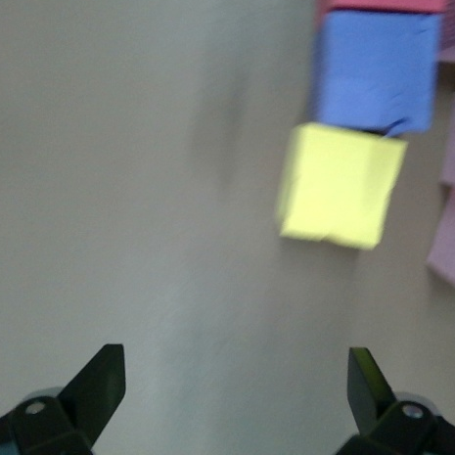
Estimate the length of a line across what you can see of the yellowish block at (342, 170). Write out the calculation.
Actual size ≈ 6.2 cm
Edges: (329, 240), (350, 130)
Size in the image = √((350 - 329)² + (240 - 130)²) = 112 px
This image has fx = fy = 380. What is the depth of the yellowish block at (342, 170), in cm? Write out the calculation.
Distance = focal length × actual size / size in the image = 380 × 6.2 / 112 = 21.0 cm
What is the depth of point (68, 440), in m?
0.084
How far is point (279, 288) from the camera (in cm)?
29.3
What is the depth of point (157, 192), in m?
0.274
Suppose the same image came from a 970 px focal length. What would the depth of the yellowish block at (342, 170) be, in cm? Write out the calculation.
Distance = focal length × actual size / size in the image = 970 × 6.2 / 112 = 53.7 cm
